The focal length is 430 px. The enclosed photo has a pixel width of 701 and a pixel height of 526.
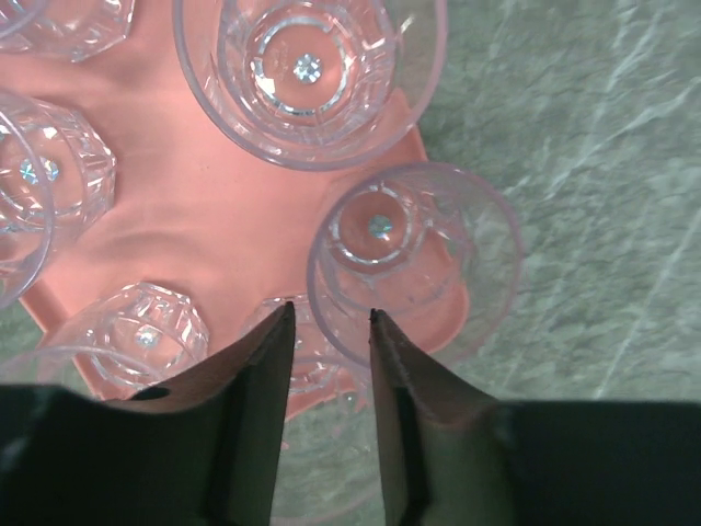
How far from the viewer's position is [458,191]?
0.814 feet

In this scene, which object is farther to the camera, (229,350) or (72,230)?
(72,230)

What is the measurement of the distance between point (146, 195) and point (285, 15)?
113 mm

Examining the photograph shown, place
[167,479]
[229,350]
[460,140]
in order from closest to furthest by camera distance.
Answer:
[167,479], [229,350], [460,140]

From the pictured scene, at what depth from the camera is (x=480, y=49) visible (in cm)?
22.8

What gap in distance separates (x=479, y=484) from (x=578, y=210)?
270 mm

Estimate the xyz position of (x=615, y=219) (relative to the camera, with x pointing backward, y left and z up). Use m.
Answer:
(-0.273, -0.171, 0.030)

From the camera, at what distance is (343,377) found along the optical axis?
271mm

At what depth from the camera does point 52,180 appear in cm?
21.0

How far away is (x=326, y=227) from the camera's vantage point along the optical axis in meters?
0.241

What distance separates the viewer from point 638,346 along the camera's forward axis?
12.15 inches

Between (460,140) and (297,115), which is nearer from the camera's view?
(297,115)

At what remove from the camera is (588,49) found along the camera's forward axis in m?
0.237

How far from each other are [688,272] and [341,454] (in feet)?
0.895

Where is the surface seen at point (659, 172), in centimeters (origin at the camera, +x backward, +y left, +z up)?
(-26.8, -19.7, 5.9)

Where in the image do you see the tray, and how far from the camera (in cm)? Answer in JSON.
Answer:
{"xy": [208, 219], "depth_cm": 23.0}

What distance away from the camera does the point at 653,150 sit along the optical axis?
0.263 meters

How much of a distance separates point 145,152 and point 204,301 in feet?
0.279
